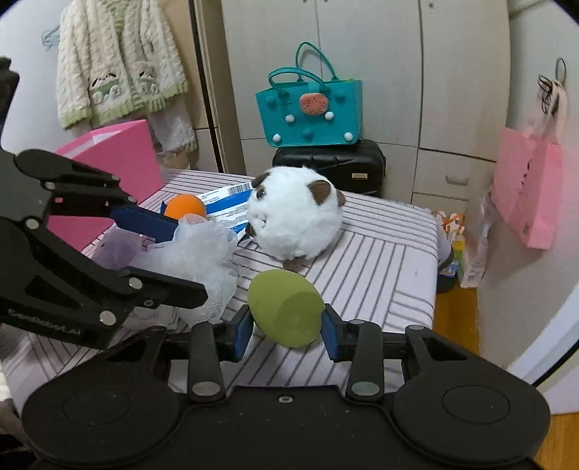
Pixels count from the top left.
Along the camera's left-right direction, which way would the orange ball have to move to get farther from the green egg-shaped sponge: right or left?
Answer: left
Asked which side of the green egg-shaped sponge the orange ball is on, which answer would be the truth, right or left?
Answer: left
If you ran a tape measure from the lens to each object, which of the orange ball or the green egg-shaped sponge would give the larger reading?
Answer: the orange ball
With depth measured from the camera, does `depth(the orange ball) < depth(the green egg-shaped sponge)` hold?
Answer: no
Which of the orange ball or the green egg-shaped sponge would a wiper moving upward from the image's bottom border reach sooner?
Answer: the green egg-shaped sponge
